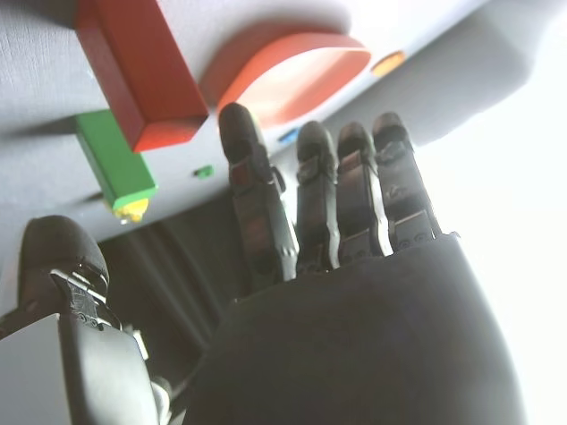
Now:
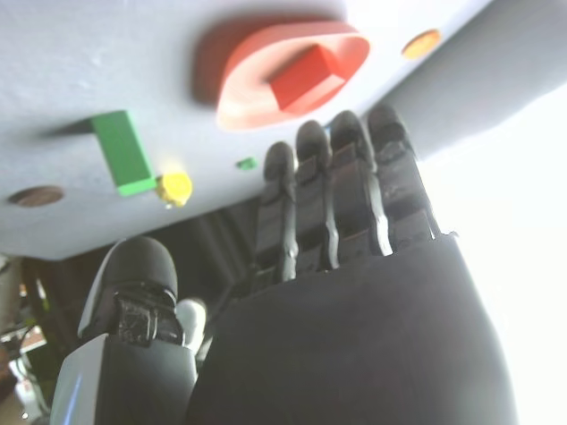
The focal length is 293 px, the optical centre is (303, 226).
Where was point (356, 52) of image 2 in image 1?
[353, 65]
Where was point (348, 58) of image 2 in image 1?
[343, 70]
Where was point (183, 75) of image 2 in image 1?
[195, 73]
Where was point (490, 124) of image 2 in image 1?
[436, 137]
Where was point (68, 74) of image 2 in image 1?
[77, 60]
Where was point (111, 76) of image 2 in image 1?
hidden
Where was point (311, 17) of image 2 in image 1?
[326, 28]
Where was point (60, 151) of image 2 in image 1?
[17, 156]
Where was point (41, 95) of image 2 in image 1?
[32, 83]
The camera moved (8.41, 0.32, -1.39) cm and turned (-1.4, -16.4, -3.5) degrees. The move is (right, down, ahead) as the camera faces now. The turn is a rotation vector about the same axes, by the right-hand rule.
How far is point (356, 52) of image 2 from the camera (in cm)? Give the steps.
In image 1: (353, 65)
Lens distortion: small
With the camera's turn undone = (353, 65) rotated by (1.4, 16.4, 3.5) degrees = (460, 45)
Shift in x = 460 - 356 = 104 px
Pixels from centre = 460 - 303 = 157 px
Depth = (focal length · move right - pixels from centre · move ahead) / shift = (293 · 8.41 - 157 · (-1.39)) / 104 = (2464.13 - (-218.23)) / 104 = 2682.36 / 104 = 25.8 cm
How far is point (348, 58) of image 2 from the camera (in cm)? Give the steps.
In image 1: (343, 70)
Lens distortion: small
With the camera's turn undone = (343, 70) rotated by (1.4, 16.4, 3.5) degrees = (447, 51)
Shift in x = 447 - 348 = 99 px
Pixels from centre = 447 - 303 = 144 px
Depth = (focal length · move right - pixels from centre · move ahead) / shift = (293 · 8.41 - 144 · (-1.39)) / 99 = (2464.13 - (-200.16)) / 99 = 2664.29 / 99 = 26.9 cm
